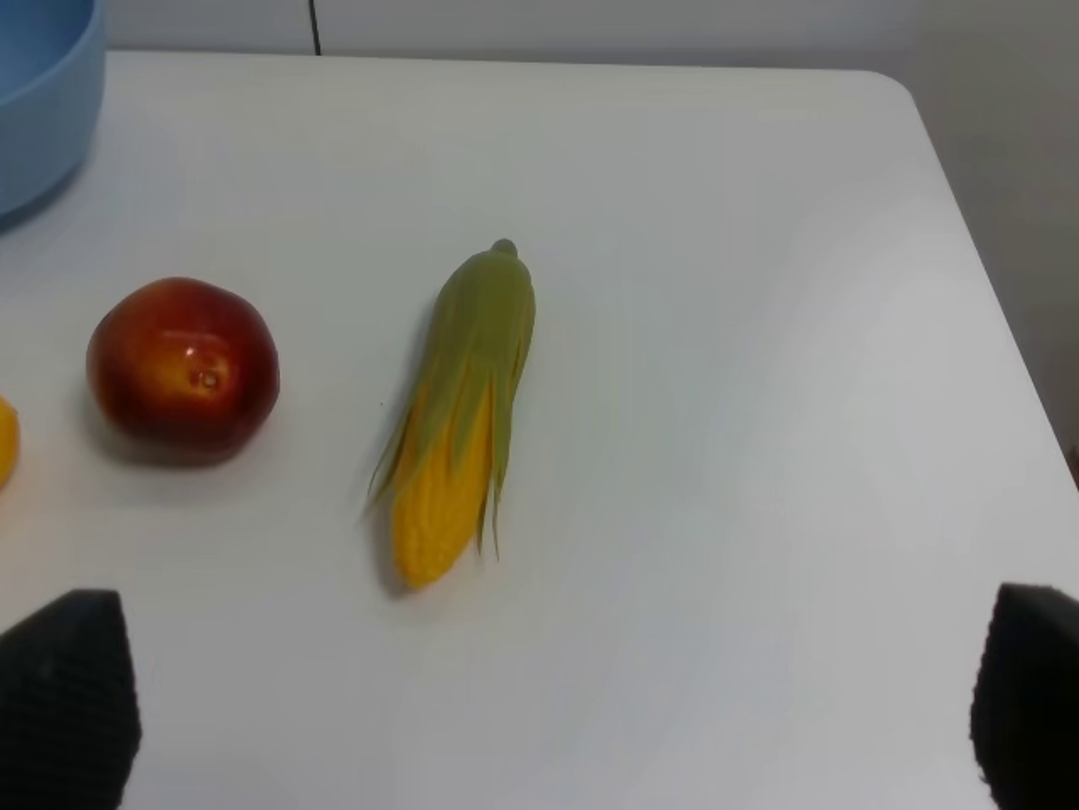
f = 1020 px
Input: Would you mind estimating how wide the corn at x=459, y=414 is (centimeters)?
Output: 4.9cm
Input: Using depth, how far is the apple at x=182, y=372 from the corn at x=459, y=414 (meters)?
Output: Approximately 0.113m.
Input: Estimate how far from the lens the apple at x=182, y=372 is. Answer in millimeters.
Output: It's about 417mm away.
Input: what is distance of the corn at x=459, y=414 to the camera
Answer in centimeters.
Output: 44.2cm.
